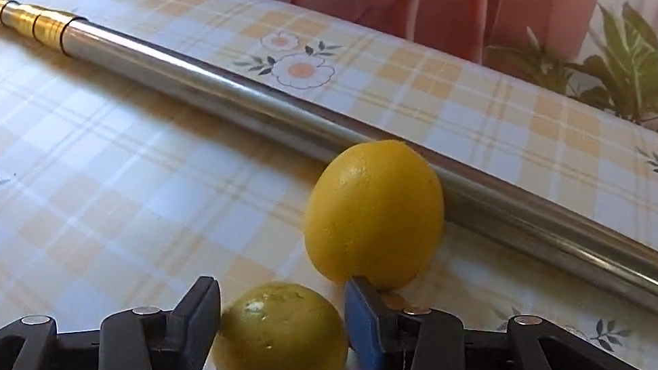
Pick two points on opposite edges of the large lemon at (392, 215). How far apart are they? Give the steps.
Physical size ~ 5.3 cm
Edges: (307, 201), (443, 224)
Size in pixels = sqrt((443 - 307)**2 + (224 - 201)**2) = 138 px
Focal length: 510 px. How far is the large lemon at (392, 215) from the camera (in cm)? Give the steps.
Depth = focal length * physical size / size in pixels = 510 * 5.3 / 138 = 19.6 cm
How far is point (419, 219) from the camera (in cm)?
18.1
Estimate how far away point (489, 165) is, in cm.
26.4
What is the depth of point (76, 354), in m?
0.084
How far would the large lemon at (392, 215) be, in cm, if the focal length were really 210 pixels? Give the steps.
Depth = focal length * physical size / size in pixels = 210 * 5.3 / 138 = 8.1 cm
